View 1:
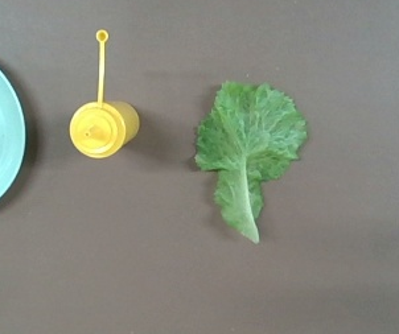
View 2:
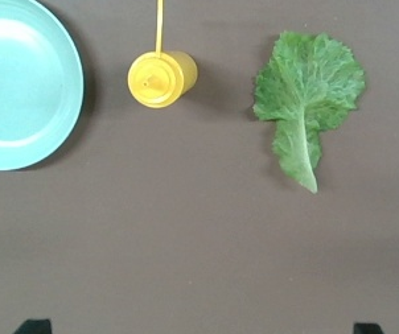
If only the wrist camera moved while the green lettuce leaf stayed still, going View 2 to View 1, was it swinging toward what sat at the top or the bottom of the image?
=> The top.
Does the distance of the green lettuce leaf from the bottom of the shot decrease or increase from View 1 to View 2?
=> Increase.
